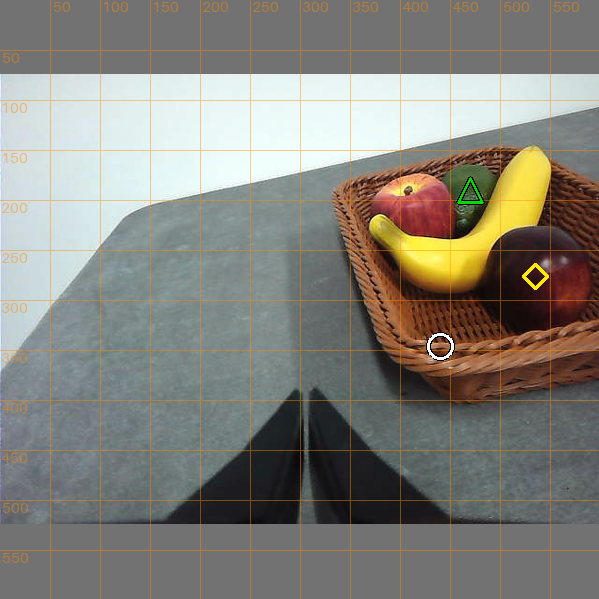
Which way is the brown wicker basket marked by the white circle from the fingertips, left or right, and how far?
6 cm to the right
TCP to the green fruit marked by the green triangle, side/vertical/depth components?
14 cm to the right / 3 cm up / 28 cm forward
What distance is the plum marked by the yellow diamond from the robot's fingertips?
19 cm
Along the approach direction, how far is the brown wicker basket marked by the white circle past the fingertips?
8 cm
